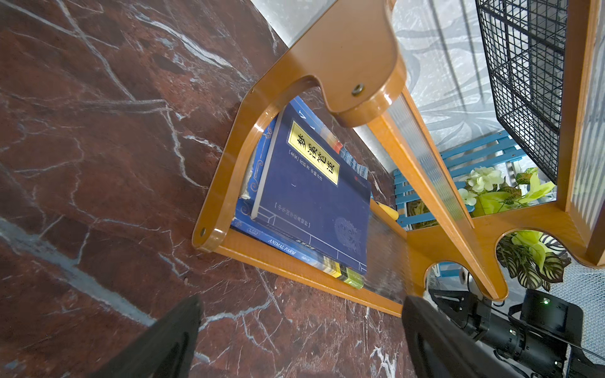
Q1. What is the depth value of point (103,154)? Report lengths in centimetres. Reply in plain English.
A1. Maybe 14.6 centimetres.

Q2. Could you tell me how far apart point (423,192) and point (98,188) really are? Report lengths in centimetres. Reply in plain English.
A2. It comes to 21.9 centimetres.

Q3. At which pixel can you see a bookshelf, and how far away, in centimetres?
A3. (357,49), 11.5 centimetres

